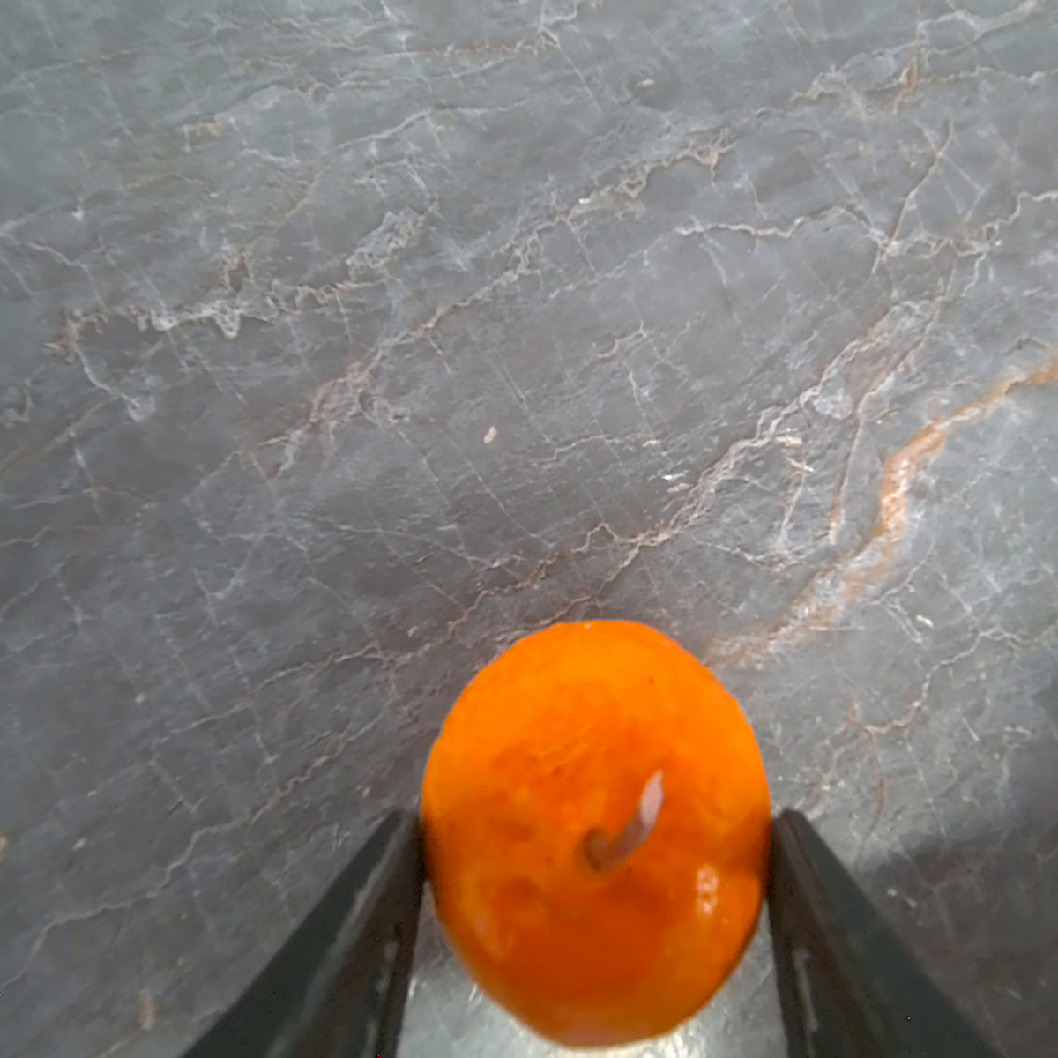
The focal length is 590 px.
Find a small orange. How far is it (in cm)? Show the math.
Position in the image: (592, 795)
Edges: (425, 851), (770, 815)
Size in the image = √((770 − 425)² + (851 − 815)²) = 347 px
Real size ≈ 5.3 cm
Distance = focal length × real size ÷ size in the image = 590 × 5.3 ÷ 347 = 9.0 cm
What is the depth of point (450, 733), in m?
0.10
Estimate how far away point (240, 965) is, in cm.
11.3
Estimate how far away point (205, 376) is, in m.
0.13
